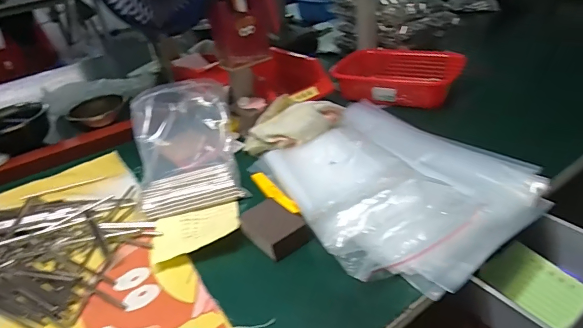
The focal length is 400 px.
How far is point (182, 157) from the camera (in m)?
0.54
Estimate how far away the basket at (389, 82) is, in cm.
72.6
